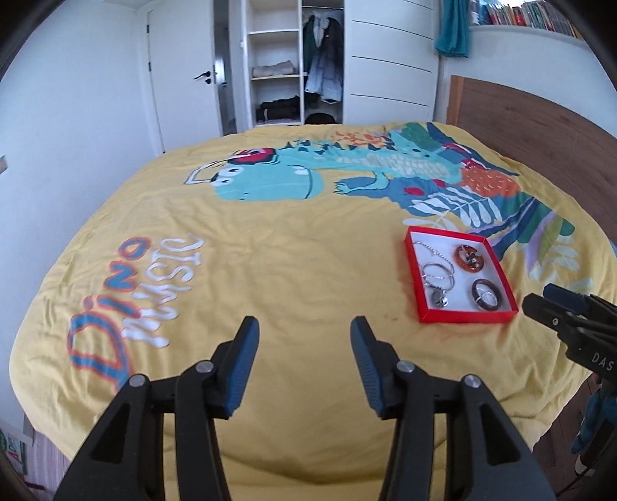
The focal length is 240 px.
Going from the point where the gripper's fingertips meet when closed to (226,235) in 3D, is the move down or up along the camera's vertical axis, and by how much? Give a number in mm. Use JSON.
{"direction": "up", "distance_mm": 88}

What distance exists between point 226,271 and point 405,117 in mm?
1737

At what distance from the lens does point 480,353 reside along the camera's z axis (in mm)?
269

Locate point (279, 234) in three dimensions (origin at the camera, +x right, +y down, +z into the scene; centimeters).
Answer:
(-5.4, -5.3, 49.2)

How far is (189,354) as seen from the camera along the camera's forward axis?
0.286m

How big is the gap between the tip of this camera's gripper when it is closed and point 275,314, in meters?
0.227

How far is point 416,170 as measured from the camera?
0.735 meters

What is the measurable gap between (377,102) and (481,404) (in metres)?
1.811

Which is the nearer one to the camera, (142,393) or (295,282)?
(142,393)

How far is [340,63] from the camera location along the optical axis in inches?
47.15

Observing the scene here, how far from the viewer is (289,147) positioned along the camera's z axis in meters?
0.897

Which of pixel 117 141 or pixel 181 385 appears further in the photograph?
pixel 117 141

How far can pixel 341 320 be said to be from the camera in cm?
33.9

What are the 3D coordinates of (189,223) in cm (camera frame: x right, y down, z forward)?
(-28.0, -8.9, 52.2)

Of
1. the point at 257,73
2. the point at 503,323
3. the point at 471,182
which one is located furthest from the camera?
the point at 257,73

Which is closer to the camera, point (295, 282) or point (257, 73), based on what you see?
point (295, 282)

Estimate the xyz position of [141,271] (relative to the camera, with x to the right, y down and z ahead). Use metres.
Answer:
(-0.338, 0.023, 0.405)

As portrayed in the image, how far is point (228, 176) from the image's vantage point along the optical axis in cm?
71.9

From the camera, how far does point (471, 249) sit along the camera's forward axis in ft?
1.415

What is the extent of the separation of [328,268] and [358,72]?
154.1cm

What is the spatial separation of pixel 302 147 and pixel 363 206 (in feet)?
1.554

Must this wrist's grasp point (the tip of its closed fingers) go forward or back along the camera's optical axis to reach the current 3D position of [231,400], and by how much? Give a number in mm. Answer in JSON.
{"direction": "back", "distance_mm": 65}

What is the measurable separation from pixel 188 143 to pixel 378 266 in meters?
2.149

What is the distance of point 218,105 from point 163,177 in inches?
46.16

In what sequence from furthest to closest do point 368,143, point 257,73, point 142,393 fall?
point 257,73
point 368,143
point 142,393

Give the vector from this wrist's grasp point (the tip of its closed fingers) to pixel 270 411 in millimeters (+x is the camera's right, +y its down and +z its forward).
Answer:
(-41, 144, 105)

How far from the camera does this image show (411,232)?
1.501 ft
